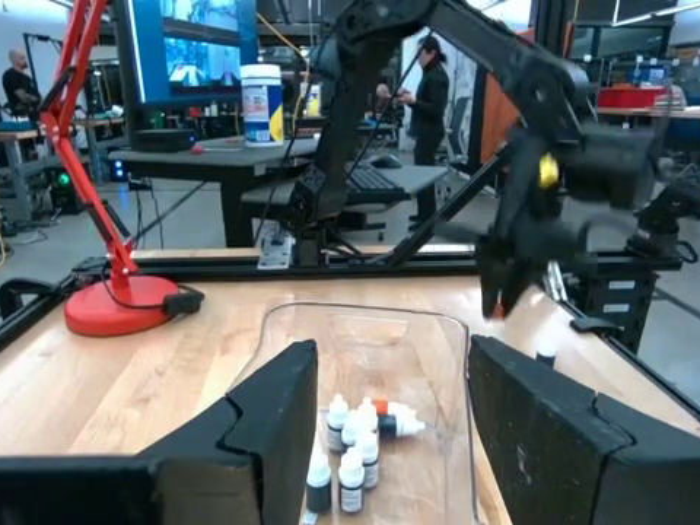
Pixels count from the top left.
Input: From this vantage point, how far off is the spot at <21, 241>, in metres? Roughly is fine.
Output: It's roughly 3.58 metres from the lens.
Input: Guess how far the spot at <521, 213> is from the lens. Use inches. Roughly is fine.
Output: The depth is 19 inches.
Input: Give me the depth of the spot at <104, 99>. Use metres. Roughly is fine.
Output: 4.80 metres, roughly.
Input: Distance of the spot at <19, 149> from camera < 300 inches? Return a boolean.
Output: True
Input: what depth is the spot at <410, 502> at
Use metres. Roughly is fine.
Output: The camera is 0.34 metres from the spot at <410, 502>.
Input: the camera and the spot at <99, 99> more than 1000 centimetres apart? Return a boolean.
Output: False
